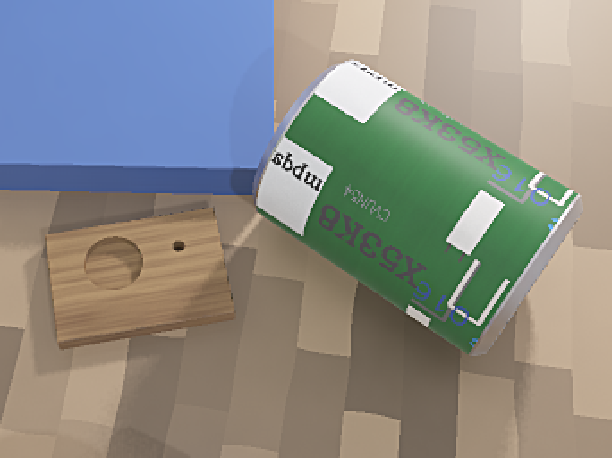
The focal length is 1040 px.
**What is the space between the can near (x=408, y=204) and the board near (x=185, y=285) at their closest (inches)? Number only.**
0.8

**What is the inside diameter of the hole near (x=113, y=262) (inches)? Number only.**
1.0

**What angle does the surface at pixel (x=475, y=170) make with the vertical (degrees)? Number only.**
80

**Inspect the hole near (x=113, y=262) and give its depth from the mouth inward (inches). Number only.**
0.2

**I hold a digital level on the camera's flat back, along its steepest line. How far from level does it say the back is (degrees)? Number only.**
27

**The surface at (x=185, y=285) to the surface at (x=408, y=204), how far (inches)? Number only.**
4.1

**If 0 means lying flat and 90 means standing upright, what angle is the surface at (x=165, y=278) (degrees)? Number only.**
0

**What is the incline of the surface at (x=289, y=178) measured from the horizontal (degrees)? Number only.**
55

